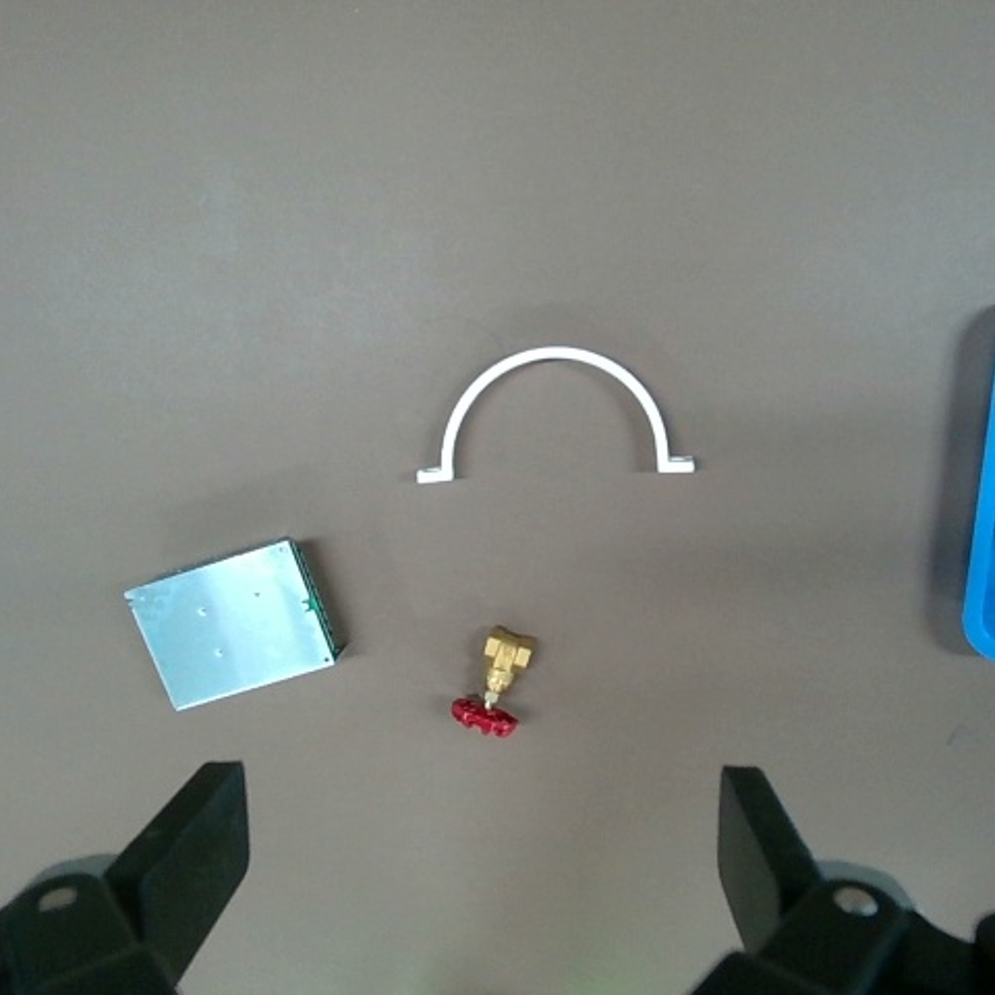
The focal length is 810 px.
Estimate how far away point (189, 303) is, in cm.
58.0
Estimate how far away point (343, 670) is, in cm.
63.2
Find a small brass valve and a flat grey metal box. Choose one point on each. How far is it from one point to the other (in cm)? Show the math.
Small brass valve: pixel (496, 683), depth ~ 60.6 cm
Flat grey metal box: pixel (235, 622), depth ~ 58.8 cm
Difference across the image ~ 19.7 cm
Depth difference = 60.6 - 58.8 = 1.8 cm
Total distance = sqrt(difference across the image**2 + depth difference**2) = sqrt(19.7**2 + 1.8**2) = 19.8 cm
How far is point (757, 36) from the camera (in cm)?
54.0
